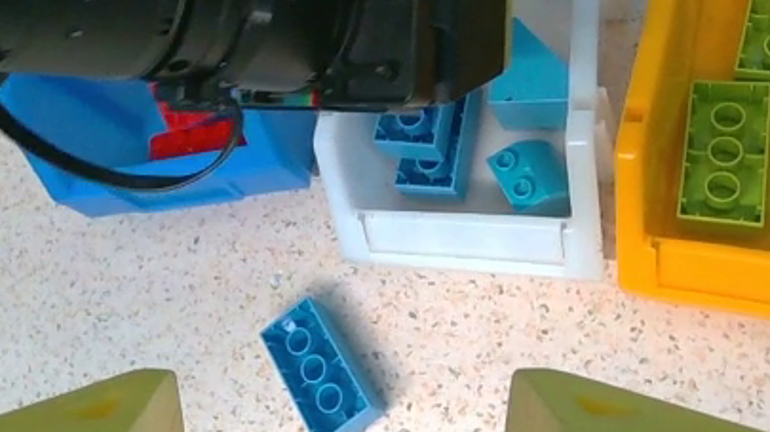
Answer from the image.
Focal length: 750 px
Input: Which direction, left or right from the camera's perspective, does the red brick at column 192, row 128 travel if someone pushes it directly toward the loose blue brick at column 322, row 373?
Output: Right.
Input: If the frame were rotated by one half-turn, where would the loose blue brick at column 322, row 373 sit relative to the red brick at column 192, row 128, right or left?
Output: Left.
